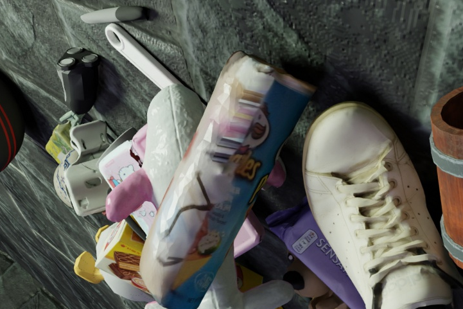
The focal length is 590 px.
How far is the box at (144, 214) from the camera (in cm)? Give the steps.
Edges: (107, 152), (238, 257)
Actual span across the line of sight: about 21.2 cm
Apparent span = sqrt((238 - 107)^2 + (257 - 152)^2) = 168 px
Depth = focal length * actual span / apparent span = 590 * 21.2 / 168 = 74.5 cm
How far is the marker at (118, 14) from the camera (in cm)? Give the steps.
Edges: (80, 17), (147, 12)
Actual span across the line of sight: about 7.5 cm
Apparent span = sqrt((147 - 80)^2 + (17 - 12)^2) = 67 px
Depth = focal length * actual span / apparent span = 590 * 7.5 / 67 = 66.0 cm
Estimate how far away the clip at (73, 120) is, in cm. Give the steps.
Edges: (62, 115), (81, 123)
Actual span across the line of sight: about 3.4 cm
Apparent span = sqrt((81 - 62)^2 + (123 - 115)^2) = 21 px
Depth = focal length * actual span / apparent span = 590 * 3.4 / 21 = 95.5 cm
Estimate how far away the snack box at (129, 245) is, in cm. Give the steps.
Edges: (76, 259), (244, 252)
Actual span across the line of sight: about 25.3 cm
Apparent span = sqrt((244 - 76)^2 + (259 - 252)^2) = 168 px
Depth = focal length * actual span / apparent span = 590 * 25.3 / 168 = 88.9 cm
